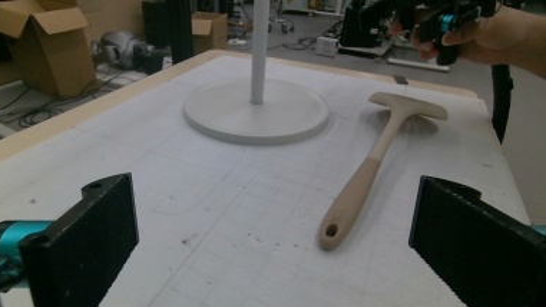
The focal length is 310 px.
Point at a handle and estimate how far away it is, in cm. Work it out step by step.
Pixel: (346, 207)
Opposite edges: (339, 196), (360, 210)
Size in the image = sqrt((360 - 339)^2 + (210 - 196)^2) = 25 px
Physical size ≈ 2.2 cm
Depth = focal length * physical size / size in the image = 310 * 2.2 / 25 = 27.3 cm
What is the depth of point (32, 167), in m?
0.334
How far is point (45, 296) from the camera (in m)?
0.059
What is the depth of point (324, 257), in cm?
24.4
